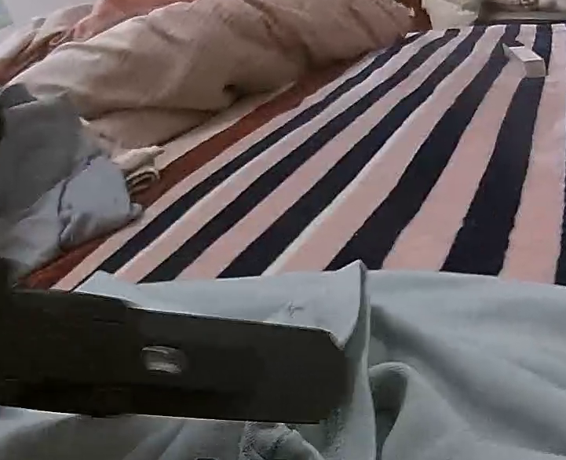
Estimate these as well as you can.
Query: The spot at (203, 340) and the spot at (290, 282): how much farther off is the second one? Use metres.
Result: 0.179 m
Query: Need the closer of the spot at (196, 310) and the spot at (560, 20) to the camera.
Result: The spot at (196, 310)
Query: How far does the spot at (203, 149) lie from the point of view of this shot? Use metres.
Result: 0.603 m
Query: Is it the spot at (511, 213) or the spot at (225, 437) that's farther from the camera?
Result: The spot at (511, 213)
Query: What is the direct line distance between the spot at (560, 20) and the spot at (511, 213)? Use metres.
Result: 1.521 m
